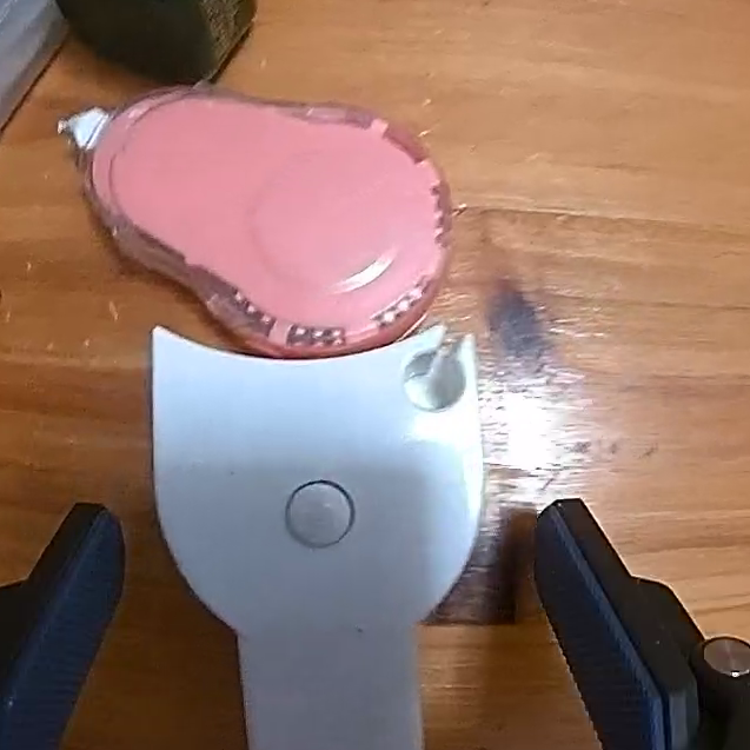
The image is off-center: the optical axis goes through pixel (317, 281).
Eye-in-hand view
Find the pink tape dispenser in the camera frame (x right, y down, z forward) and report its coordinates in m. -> [-0.005, -0.017, 0.121]
